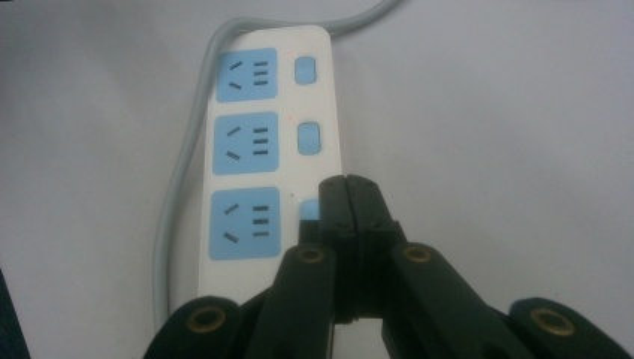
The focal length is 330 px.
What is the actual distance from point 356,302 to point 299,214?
0.261ft

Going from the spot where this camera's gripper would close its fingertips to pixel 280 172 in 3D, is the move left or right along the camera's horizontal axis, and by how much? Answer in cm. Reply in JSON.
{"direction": "left", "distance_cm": 2.7}

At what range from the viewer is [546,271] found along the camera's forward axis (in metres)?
0.169

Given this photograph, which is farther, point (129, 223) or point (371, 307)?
point (129, 223)

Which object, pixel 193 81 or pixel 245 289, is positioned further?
pixel 193 81

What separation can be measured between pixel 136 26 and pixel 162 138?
0.098 m

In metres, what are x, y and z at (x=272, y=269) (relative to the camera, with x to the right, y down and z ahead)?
(-0.020, 0.042, 0.149)

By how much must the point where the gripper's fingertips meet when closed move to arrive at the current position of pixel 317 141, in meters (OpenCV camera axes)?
(-0.008, -0.026, 0.056)

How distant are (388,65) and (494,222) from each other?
0.382ft

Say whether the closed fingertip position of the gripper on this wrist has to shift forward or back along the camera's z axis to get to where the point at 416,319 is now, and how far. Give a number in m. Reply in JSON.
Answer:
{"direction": "back", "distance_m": 0.054}

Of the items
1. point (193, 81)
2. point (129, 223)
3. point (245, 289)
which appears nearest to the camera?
point (245, 289)

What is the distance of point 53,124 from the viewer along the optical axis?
217 mm

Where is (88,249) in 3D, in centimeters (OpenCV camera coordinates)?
(-13.3, 4.1, 18.8)

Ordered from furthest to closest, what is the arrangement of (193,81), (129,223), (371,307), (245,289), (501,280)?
(193,81) → (129,223) → (501,280) → (245,289) → (371,307)

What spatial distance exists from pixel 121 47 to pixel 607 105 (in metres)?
0.323

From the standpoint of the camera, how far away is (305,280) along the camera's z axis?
6.4cm

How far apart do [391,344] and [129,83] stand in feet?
0.769

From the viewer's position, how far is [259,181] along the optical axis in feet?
0.534

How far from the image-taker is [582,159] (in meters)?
0.186

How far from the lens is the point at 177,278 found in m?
0.180

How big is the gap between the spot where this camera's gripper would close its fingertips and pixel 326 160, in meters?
0.054

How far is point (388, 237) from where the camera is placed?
7.9cm

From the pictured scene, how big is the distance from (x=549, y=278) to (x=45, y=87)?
1.108 feet

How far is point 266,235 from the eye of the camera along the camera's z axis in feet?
0.506

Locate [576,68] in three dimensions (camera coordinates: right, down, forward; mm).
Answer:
(165, -70, 204)

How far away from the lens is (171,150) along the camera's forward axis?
205mm

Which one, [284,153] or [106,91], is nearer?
[284,153]
